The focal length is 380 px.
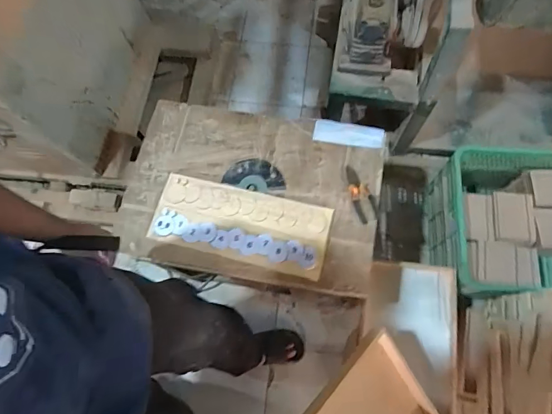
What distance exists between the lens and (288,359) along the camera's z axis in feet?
3.934

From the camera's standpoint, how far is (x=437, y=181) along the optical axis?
4.313ft

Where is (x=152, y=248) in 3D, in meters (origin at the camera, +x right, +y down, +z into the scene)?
(-0.274, 0.092, 0.877)

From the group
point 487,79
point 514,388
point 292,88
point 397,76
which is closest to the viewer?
point 514,388

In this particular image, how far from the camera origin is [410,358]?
1014 mm

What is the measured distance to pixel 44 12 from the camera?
0.946 meters

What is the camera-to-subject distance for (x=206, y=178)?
923 millimetres

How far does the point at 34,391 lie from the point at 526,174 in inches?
50.42

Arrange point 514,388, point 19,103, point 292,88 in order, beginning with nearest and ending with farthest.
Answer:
point 514,388
point 19,103
point 292,88

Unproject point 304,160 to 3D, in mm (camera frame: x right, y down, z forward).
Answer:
(72, -114, 919)

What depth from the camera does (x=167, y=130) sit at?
96.8 centimetres

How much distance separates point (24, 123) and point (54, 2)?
0.312m

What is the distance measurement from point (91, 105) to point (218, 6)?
813mm

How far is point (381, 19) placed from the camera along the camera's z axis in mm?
866

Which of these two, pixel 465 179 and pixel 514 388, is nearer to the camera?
pixel 514 388

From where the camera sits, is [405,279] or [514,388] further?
[405,279]

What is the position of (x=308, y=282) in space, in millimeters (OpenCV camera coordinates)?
(74, 164, 835)

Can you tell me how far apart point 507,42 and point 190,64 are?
4.074ft

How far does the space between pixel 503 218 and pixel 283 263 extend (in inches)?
27.52

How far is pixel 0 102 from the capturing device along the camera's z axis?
2.957 feet

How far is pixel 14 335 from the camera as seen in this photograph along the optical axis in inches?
11.86

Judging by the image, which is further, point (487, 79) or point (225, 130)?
point (487, 79)

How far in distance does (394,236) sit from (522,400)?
2.000 ft
